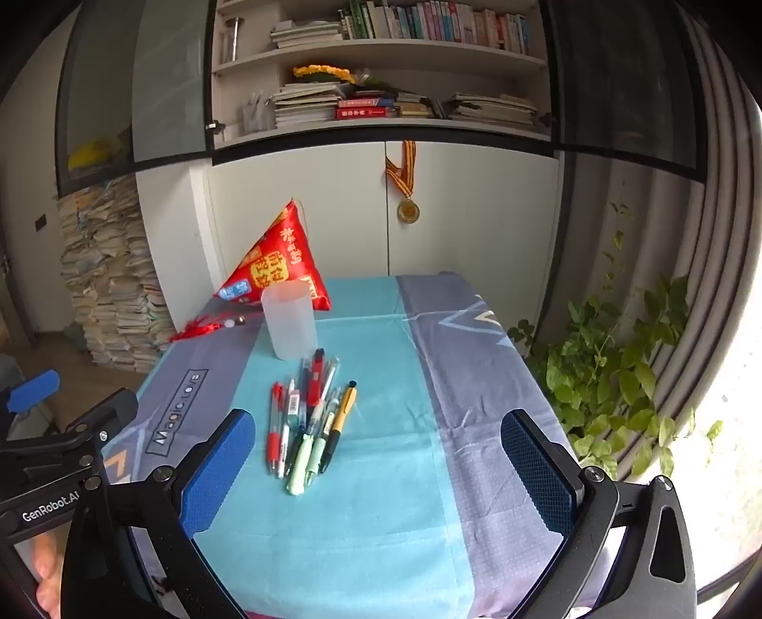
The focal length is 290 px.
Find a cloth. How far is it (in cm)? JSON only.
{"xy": [422, 521], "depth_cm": 21.0}
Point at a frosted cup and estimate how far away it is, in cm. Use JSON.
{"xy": [300, 332], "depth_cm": 38.7}
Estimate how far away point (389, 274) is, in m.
0.857
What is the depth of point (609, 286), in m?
0.459
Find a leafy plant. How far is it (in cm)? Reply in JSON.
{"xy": [599, 383], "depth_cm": 48.4}
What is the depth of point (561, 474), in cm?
6.4
